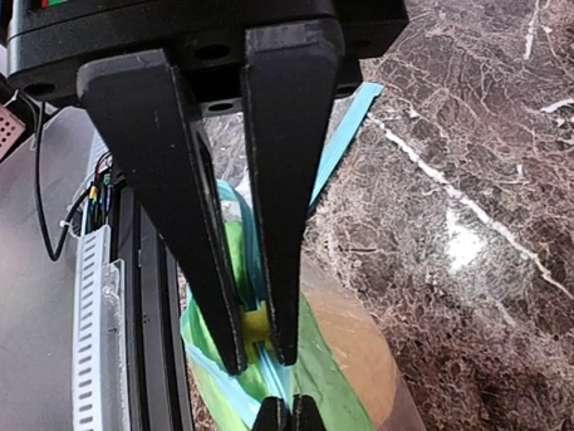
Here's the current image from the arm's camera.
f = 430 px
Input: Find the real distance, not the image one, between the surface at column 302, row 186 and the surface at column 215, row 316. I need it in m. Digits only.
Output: 0.036
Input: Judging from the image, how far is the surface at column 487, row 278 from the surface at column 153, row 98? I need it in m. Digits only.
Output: 0.209
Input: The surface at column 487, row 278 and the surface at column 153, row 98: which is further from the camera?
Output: surface at column 487, row 278
